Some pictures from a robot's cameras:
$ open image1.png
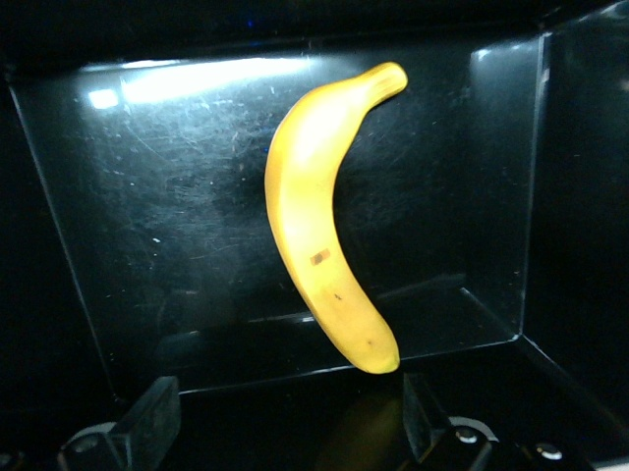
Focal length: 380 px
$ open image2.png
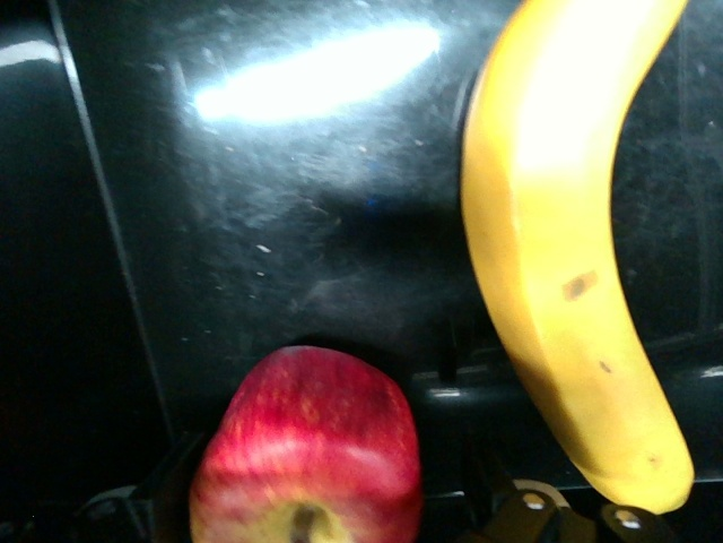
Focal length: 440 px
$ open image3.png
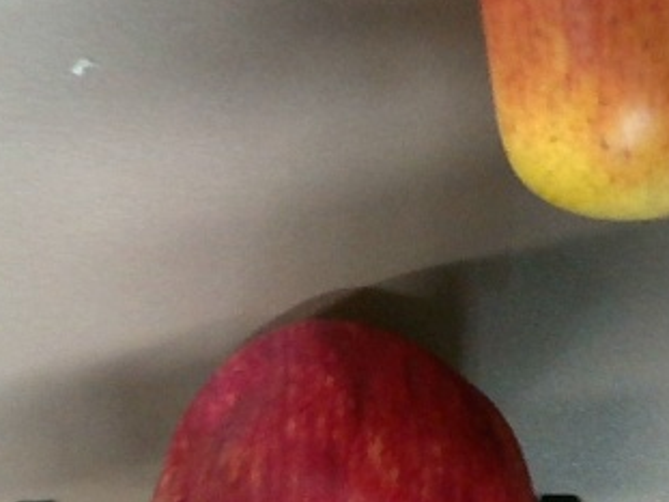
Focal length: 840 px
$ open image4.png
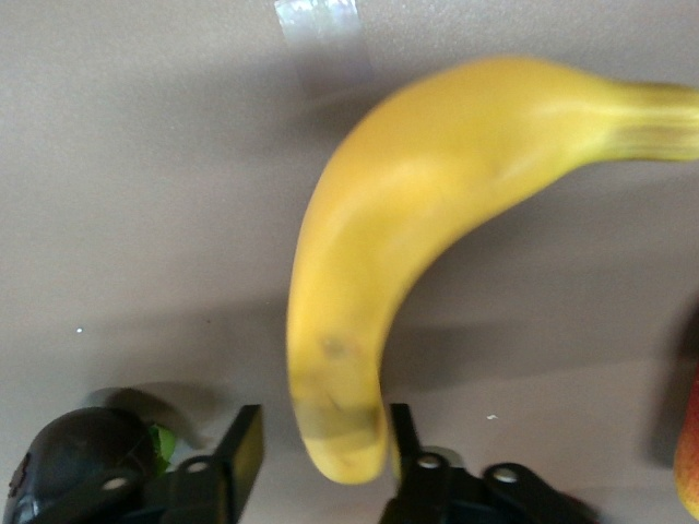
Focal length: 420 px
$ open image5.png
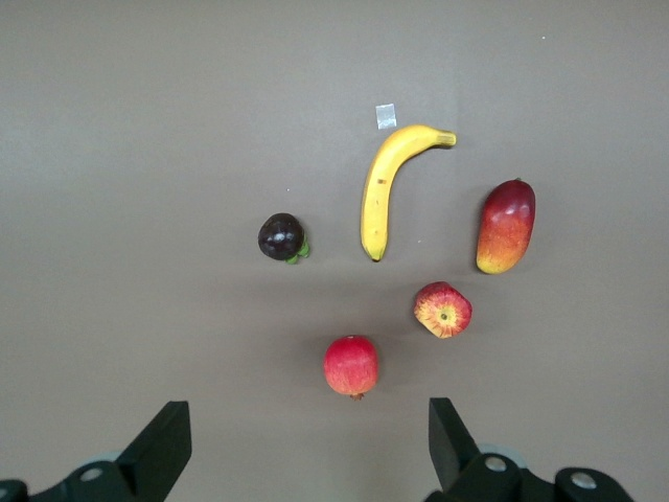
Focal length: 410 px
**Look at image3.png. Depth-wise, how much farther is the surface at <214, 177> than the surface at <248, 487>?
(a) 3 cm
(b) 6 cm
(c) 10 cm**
a

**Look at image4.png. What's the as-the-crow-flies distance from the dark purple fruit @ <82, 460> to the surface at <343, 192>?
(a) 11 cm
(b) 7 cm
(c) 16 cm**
c

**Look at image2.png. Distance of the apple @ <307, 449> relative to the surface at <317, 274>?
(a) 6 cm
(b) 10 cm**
a

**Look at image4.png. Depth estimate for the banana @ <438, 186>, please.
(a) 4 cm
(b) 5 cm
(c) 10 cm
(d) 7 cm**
c

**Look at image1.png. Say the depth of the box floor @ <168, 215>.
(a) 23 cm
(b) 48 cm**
a

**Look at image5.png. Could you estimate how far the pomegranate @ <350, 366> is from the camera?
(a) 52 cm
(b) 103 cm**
a

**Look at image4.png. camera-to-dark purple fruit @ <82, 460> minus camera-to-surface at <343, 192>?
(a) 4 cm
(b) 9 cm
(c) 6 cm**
c

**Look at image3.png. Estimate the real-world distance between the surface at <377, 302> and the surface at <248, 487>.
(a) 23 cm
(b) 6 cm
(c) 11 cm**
b

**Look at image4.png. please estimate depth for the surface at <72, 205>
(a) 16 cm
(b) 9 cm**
a

